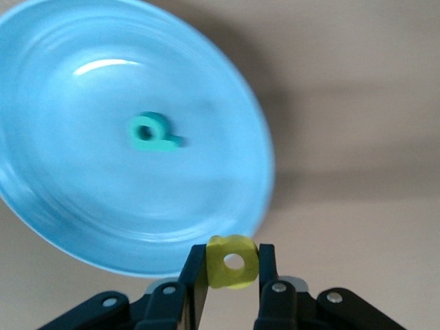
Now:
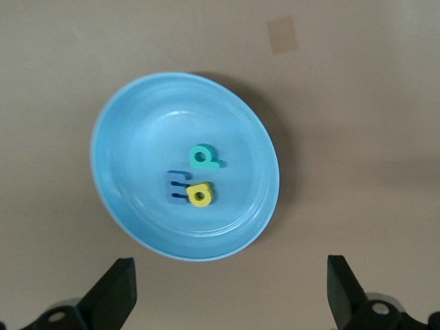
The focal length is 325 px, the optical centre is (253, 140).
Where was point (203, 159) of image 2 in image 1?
[151, 136]
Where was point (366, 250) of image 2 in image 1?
[394, 253]
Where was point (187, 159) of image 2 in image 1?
[127, 137]
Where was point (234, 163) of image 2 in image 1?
[200, 141]
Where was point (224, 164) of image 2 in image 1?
[184, 142]
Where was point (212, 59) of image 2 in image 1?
out of view
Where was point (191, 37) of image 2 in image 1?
out of view
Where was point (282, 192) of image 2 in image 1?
[273, 178]
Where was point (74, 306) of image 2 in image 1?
on the gripper
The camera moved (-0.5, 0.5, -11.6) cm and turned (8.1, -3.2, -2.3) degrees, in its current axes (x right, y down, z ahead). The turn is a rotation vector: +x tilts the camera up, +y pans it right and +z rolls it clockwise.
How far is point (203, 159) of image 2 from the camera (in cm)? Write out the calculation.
Same point in image 1: (151, 136)
Lens distortion: small
Corrected for the turn = (151, 136) rotated by (-8.1, 3.2, 2.3) degrees = (169, 178)
Parallax in x = 169 - 203 = -34 px
Pixels from centre = 169 - 253 = -84 px
Depth = (focal length × move right - pixels from centre × move ahead) / parallax = (325 × (-0.5) - (-84) × (-11.6)) / (-34) = (-162.5 - 974.4) / (-34) = -1136.9 / (-34) = 33.4 cm
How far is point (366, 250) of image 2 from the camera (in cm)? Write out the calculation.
Same point in image 1: (394, 253)
Lens distortion: small
Corrected for the turn = (394, 253) rotated by (-8.1, 3.2, 2.3) degrees = (420, 318)
Parallax in y = 318 - 250 = 68 px
Pixels from centre = 318 - 140 = 178 px
Depth = (focal length × move down - pixels from centre × move ahead) / parallax = (325 × 0.5 - 178 × (-11.6)) / 68 = (162.5 - (-2064.8)) / 68 = 2227.3 / 68 = 32.8 cm
